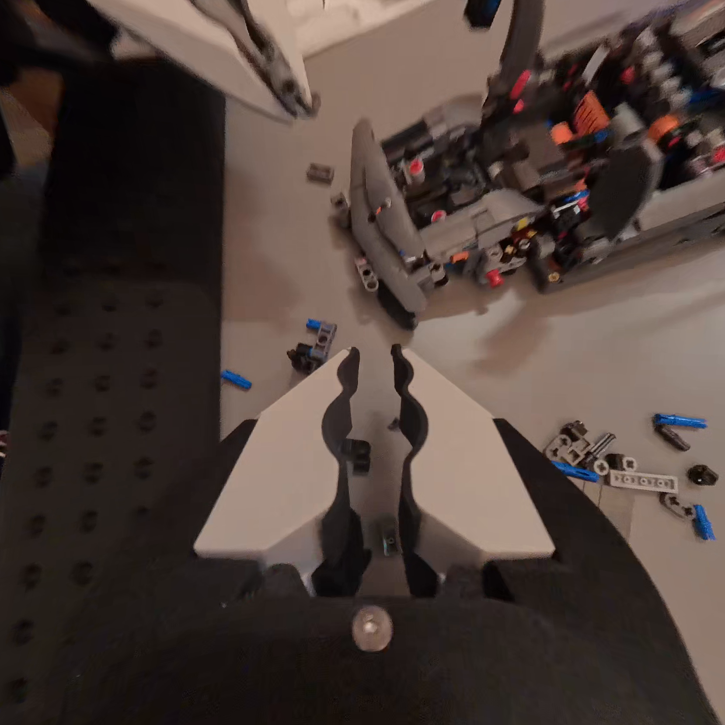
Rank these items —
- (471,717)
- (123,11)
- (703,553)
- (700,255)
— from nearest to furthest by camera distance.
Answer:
(471,717) < (123,11) < (703,553) < (700,255)

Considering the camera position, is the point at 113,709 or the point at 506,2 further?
the point at 506,2

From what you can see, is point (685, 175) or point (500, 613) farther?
point (685, 175)

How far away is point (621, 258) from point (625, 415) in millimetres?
84

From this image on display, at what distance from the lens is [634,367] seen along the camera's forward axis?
18.6 centimetres

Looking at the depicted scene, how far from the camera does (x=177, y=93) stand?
233mm

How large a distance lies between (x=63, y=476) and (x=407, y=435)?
16.6cm

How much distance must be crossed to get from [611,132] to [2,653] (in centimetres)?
30.2

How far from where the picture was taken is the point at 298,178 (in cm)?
23.4

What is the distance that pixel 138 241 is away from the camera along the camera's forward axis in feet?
0.664

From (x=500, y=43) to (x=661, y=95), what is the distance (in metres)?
0.145

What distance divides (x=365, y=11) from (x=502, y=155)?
186 millimetres

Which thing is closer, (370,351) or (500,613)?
(500,613)

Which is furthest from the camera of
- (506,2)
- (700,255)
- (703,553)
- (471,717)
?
(506,2)

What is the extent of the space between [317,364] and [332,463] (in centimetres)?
11.7

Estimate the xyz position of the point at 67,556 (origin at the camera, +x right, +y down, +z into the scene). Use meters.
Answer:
(-0.130, 0.087, 0.156)

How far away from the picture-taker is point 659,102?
16.3 cm

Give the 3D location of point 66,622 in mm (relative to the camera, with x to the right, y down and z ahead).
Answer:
(-126, 112, 149)

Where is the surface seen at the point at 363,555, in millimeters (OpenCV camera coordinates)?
(1, 96, 167)

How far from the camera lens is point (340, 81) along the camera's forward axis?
25.5 centimetres

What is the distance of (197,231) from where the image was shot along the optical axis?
208 mm

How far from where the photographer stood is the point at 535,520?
65mm

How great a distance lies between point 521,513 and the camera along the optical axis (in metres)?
0.067
